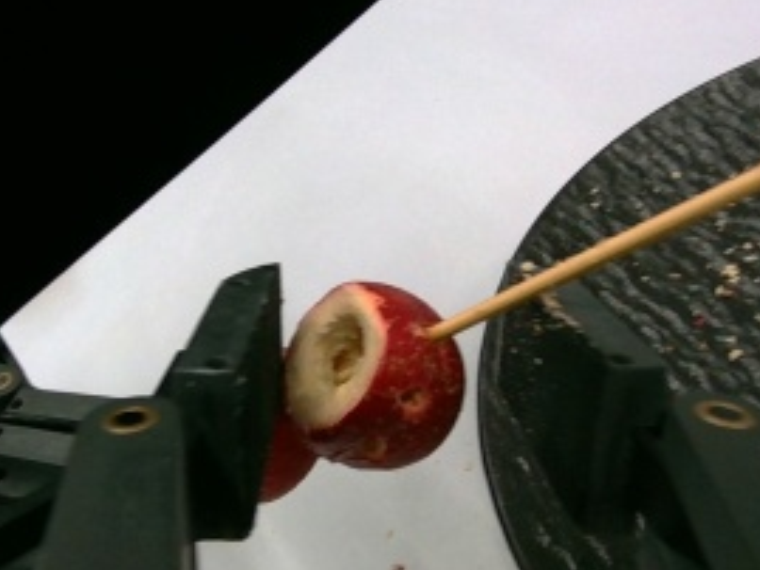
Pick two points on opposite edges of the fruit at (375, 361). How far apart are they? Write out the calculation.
Physical size ≈ 2.7 cm
Edge pixels: (375, 283), (375, 467)
Size in pixels = 467 - 283 = 184 px
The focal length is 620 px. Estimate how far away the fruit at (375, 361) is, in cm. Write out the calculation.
Distance = focal length * physical size / size in pixels = 620 * 2.7 / 184 = 9.1 cm
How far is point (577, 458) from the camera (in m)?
0.074
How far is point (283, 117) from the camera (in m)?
0.425
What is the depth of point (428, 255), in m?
0.254
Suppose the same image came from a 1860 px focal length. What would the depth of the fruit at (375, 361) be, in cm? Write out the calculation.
Distance = focal length * physical size / size in pixels = 1860 * 2.7 / 184 = 27.3 cm
